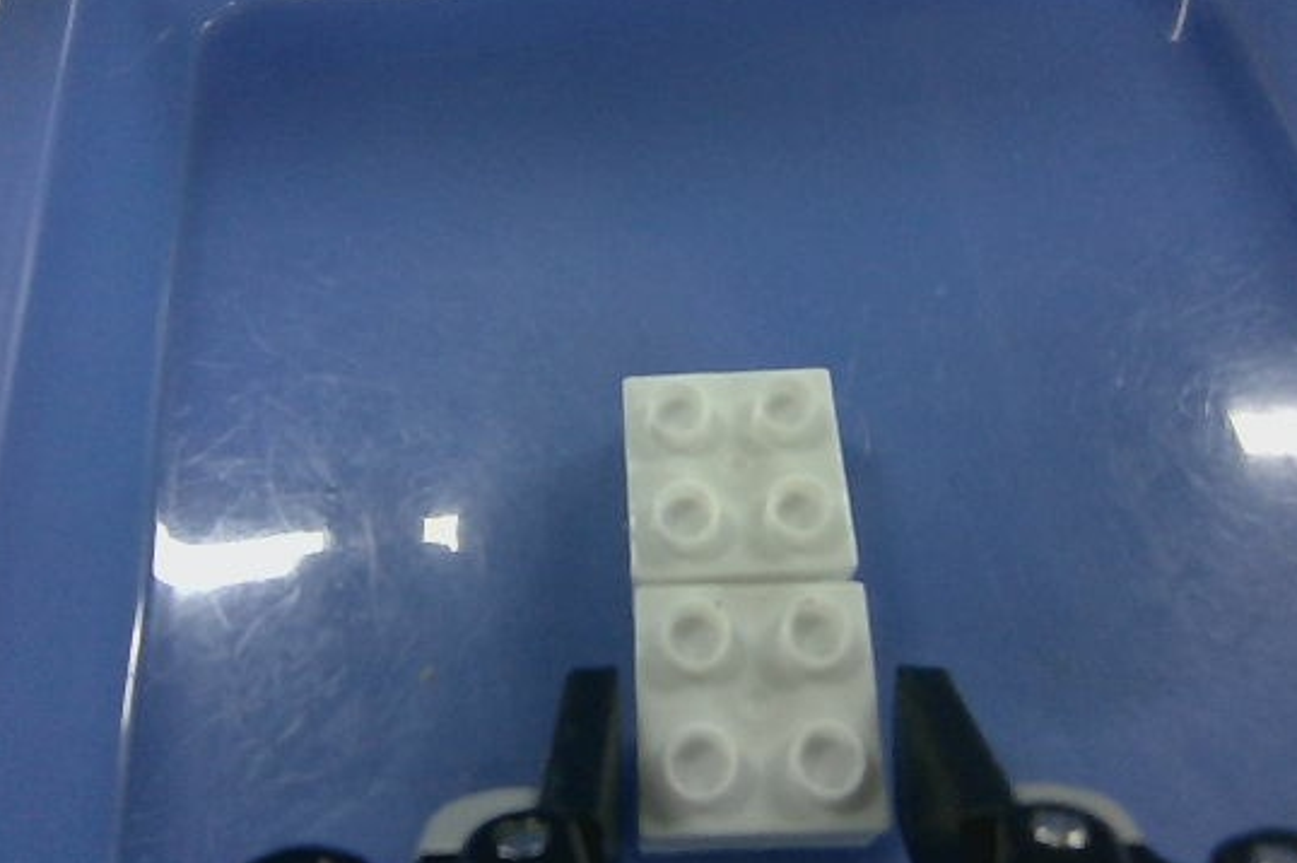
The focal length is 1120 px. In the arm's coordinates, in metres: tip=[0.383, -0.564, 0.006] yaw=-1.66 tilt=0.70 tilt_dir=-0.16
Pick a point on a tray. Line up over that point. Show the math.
Tray: at (999, 92)
Where the gripper would land: (757, 736)
Gap right in the picture ≈ 0.058 m
Gap up in the picture ≈ 0.129 m
Picture right, in the arm's axes = (cos(yaw), sin(yaw)) = (cos(-1.66), sin(-1.66)) = (-0.089, -0.996)
Picture up, in the arm's axes = (-sin(yaw), cos(yaw)) = (0.996, -0.089)
Move = gap right × picture right + gap up × picture up = 0.058 × (-0.089, -0.996) + 0.129 × (0.996, -0.089) = (0.123, -0.069) m
Target = tip + move = (0.383, -0.564) + (0.123, -0.069) = (0.506, -0.633) m
Length of the move = √(0.123² + (-0.069)²) = 0.141 m
Lined up to begin with (within 0.02 m)? 0.141 ≥ 0.02, so no
